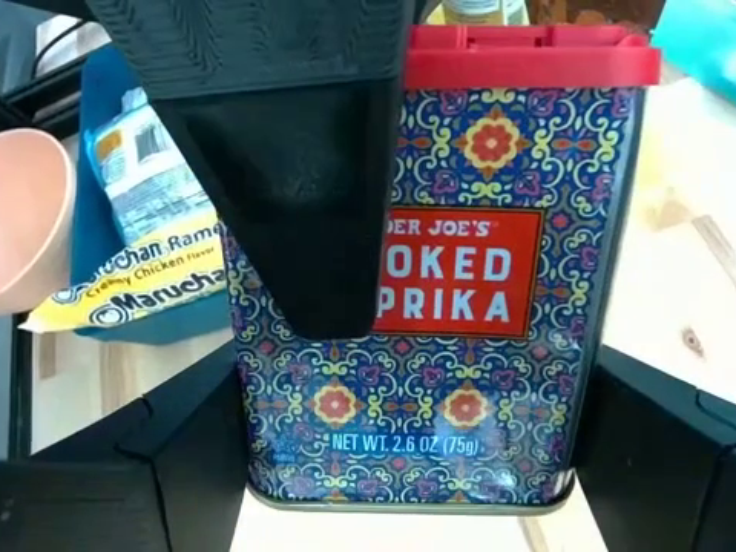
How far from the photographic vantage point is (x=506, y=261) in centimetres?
7.2

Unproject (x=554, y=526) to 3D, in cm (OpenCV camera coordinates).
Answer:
(10.0, 13.4, 26.6)

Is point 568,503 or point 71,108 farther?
point 71,108

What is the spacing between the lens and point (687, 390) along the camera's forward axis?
0.257 ft

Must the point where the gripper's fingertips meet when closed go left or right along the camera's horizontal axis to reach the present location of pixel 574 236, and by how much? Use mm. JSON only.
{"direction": "right", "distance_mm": 19}

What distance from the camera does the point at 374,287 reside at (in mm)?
66

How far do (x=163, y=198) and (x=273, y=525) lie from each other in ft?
0.72

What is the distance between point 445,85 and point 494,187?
0.01 m

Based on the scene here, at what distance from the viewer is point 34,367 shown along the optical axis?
395mm

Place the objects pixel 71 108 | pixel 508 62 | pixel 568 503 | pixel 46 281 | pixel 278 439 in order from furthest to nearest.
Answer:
pixel 71 108
pixel 46 281
pixel 568 503
pixel 278 439
pixel 508 62

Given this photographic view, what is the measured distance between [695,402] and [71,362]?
42.4 centimetres

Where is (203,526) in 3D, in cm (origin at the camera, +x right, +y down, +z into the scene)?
(-2.4, 3.7, 7.3)

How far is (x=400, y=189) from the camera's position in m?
0.07

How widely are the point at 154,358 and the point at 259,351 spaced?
0.33 m

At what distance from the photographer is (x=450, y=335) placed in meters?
0.08

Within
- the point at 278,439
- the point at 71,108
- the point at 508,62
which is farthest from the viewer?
the point at 71,108

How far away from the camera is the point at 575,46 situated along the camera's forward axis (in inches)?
2.44

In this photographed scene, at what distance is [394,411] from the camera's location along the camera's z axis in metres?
0.08

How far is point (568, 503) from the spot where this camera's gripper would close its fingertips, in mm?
213

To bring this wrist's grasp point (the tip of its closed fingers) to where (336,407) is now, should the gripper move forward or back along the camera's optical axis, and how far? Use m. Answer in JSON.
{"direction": "back", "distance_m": 0.027}

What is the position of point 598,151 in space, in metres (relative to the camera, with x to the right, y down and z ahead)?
(0.030, -0.016, 0.065)

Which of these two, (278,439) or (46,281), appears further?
(46,281)

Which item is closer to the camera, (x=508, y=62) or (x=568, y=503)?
(x=508, y=62)

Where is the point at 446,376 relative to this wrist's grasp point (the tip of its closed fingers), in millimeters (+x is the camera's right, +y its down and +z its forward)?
(2, -1, -30)

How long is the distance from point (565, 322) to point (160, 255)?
0.23 m

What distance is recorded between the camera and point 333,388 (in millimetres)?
81
